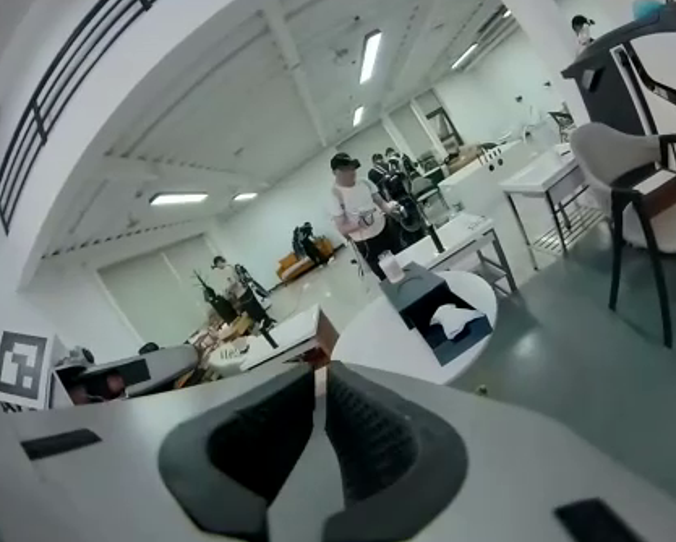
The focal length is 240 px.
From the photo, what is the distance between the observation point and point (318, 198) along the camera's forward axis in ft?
20.569

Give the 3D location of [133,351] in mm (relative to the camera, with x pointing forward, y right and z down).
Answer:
(3210, -3263, 1384)

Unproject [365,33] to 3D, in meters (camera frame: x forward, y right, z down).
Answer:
(2.501, 0.436, -3.227)

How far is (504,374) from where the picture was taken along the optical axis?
110.6cm

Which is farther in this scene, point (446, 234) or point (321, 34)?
point (321, 34)

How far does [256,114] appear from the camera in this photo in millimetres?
3066

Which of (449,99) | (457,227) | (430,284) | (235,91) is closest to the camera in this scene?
(430,284)

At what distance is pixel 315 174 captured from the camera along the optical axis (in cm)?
611.1

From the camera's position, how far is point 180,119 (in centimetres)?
210.5

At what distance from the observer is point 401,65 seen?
3857 mm

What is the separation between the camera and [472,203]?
3.866 meters

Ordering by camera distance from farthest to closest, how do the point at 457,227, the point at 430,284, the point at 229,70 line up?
the point at 229,70 → the point at 457,227 → the point at 430,284

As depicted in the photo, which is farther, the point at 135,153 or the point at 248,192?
the point at 248,192

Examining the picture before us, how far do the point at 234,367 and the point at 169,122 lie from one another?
3.473 metres

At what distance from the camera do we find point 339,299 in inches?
170.49

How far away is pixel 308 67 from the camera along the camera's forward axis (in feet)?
8.802

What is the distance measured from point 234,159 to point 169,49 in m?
3.255

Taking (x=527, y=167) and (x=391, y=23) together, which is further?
(x=391, y=23)

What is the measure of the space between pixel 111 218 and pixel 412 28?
565.9 centimetres

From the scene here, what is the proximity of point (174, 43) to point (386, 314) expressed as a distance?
2031 mm

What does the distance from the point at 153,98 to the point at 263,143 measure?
2.852 metres

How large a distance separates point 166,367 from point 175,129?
3.111 m

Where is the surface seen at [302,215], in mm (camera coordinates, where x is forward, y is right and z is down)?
(6369, -942, -1479)
